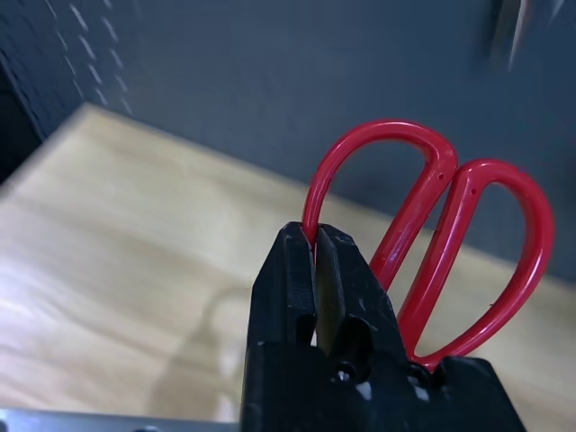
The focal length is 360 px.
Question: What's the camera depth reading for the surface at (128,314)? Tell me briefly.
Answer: Somewhere near 23.9cm.

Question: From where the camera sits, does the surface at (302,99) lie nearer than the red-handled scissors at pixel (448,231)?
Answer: Nope

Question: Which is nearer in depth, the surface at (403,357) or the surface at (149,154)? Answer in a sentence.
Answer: It looks like the surface at (403,357) is nearer.

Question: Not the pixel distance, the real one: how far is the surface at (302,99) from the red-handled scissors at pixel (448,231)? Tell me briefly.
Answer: 16.4cm

